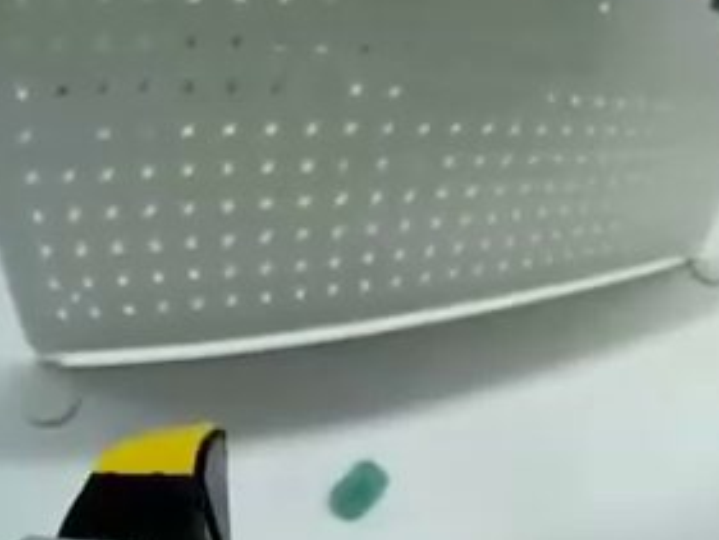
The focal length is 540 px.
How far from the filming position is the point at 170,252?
351mm

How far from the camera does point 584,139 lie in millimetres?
408

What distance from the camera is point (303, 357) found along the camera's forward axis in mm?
425

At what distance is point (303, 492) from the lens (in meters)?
0.330

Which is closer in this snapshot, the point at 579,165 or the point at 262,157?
the point at 262,157

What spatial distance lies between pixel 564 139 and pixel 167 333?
0.344m

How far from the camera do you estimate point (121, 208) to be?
32.0 cm

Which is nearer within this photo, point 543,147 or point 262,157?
point 262,157

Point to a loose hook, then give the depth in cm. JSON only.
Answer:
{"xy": [354, 490], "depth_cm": 32.0}

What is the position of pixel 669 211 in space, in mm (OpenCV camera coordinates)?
(329, -57, 512)

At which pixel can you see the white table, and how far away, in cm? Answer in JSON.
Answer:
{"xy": [566, 449], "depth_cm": 36.6}

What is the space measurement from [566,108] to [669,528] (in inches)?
12.82

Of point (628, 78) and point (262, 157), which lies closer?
point (262, 157)

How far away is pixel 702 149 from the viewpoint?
1.555ft

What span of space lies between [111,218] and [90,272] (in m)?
0.046

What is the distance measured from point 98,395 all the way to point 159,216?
0.146 metres

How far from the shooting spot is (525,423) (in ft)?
1.265

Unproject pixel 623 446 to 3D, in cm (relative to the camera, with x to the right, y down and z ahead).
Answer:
(18.9, 14.3, 36.6)

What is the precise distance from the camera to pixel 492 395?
16.09 inches
